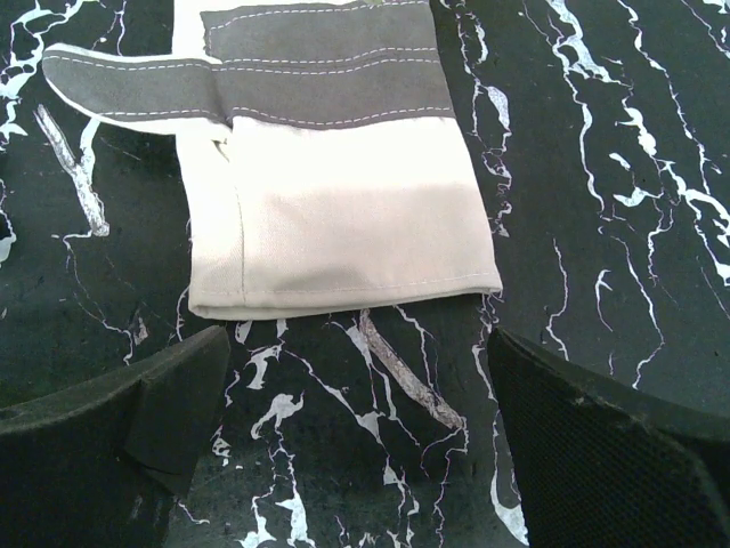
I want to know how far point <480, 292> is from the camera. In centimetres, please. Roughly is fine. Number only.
19

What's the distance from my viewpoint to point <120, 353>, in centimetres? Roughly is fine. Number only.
18

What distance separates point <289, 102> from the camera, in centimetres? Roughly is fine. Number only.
21

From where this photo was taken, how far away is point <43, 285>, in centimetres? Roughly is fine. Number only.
18

